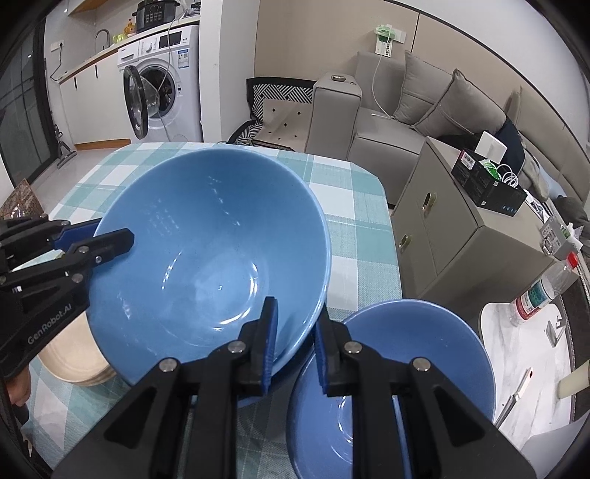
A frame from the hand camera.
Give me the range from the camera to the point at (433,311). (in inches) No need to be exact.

Roughly 6 in.

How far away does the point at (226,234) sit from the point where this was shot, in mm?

It's roughly 190 mm from the lens.

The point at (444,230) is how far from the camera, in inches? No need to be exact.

Maybe 18 in.

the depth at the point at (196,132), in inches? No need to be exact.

Its depth is about 45 in.

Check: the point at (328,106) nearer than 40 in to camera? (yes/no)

Yes

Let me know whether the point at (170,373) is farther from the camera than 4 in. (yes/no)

No

